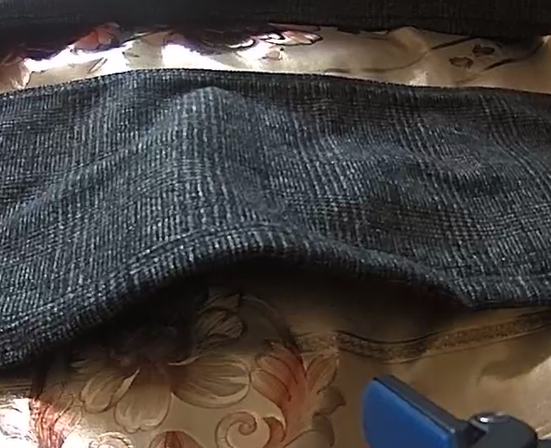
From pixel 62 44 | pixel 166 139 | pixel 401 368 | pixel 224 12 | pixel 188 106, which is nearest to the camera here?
pixel 401 368

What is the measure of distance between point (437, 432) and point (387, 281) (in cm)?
10.3

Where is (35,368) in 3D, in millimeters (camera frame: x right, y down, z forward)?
(-76, 47, 189)

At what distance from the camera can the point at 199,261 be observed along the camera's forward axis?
18.1 centimetres

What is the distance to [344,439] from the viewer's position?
0.18m

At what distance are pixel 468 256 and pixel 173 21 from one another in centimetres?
23.3

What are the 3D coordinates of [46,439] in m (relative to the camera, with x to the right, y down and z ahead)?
(-0.065, 0.063, 0.167)

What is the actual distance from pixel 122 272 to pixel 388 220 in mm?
106

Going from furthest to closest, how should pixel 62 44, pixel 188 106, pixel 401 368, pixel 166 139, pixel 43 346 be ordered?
pixel 62 44
pixel 188 106
pixel 166 139
pixel 401 368
pixel 43 346

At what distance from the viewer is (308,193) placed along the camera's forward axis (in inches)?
9.44

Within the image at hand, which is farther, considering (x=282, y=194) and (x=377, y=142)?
(x=377, y=142)

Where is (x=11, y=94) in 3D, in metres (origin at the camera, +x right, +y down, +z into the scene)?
(-0.130, -0.066, 0.291)

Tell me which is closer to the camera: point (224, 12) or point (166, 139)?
point (166, 139)

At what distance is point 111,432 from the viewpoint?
16.9 centimetres

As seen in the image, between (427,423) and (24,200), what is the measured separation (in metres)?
0.20

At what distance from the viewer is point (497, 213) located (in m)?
0.26

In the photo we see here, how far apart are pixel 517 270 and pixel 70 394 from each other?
0.552ft

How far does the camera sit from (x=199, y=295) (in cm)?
20.0

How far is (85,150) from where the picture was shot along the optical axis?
0.869 ft

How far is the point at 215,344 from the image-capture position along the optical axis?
191 mm

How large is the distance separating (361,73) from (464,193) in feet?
0.36

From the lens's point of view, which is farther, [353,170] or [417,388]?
[353,170]

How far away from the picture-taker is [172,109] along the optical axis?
0.28 m
